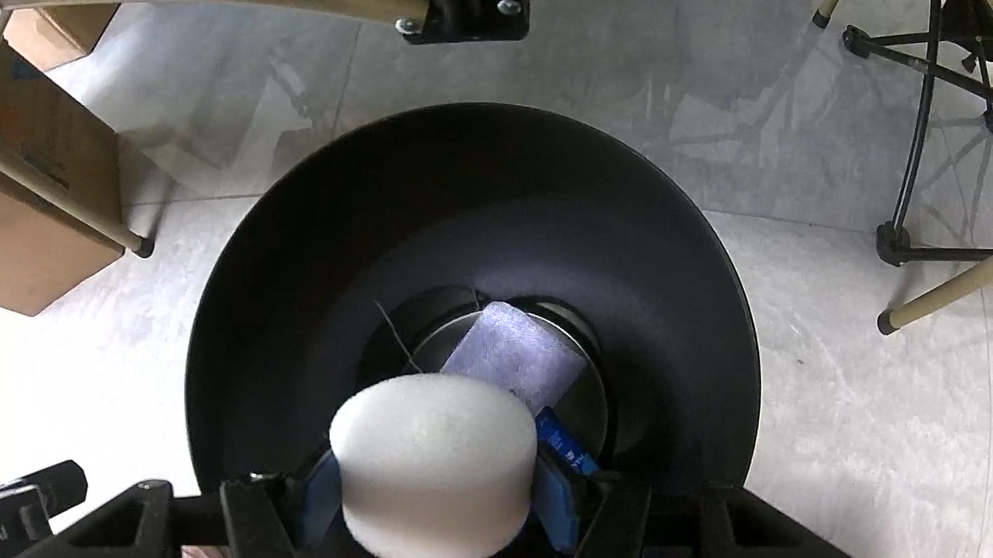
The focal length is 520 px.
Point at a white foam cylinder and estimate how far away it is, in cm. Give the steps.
Pixel: (437, 453)
Opposite edges: (342, 486), (535, 454)
Size in pixels = √((535 - 342)² + (486 - 454)²) = 196 px
Real size ≈ 4.5 cm
Distance from the camera = focal length × real size / size in pixels = 520 × 4.5 / 196 = 11.9 cm
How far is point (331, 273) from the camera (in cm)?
26.2
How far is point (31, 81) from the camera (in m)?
0.410
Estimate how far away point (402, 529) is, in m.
0.110
